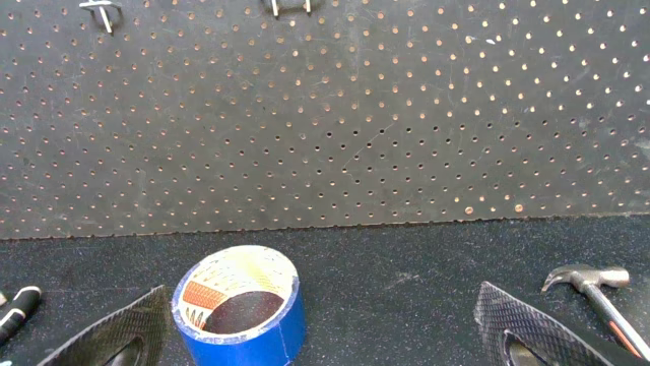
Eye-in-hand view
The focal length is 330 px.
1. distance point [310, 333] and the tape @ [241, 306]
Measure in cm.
My estimate is 7.4 centimetres.
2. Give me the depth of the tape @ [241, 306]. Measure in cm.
Somewhere near 29.9 centimetres.
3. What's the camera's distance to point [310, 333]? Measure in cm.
Roughly 26.2 centimetres from the viewpoint.
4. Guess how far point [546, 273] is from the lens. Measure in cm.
Depth: 29.2 centimetres.
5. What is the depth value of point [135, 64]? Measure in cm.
Looks like 31.7 centimetres.
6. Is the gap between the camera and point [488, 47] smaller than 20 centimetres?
no
